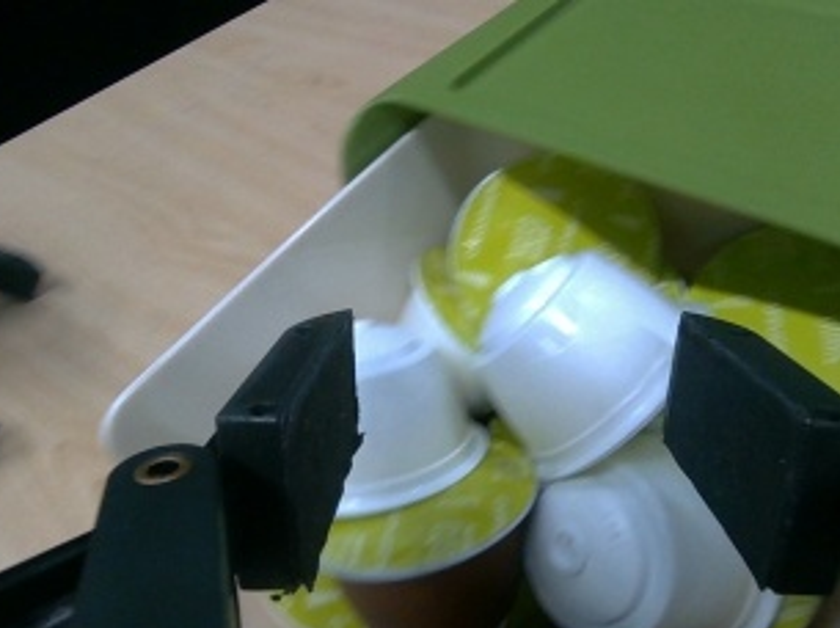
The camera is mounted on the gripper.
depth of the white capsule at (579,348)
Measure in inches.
It's 4.6 inches away.

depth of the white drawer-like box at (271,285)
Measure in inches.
It's 5.3 inches away.

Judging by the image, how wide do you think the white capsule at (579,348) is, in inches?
Looks like 1.6 inches.

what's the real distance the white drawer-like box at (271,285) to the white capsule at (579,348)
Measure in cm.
7.0 centimetres or so.

